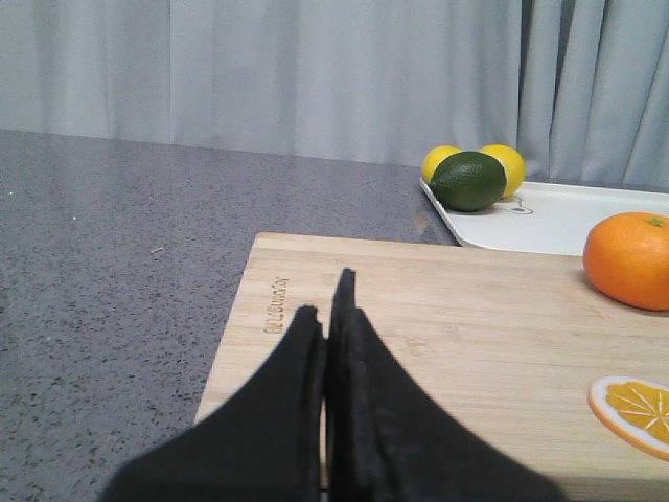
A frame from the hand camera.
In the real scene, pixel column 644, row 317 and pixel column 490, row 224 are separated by 213 millimetres, point to point.
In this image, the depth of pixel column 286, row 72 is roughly 739 millimetres.
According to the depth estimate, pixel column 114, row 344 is 286 millimetres from the camera.
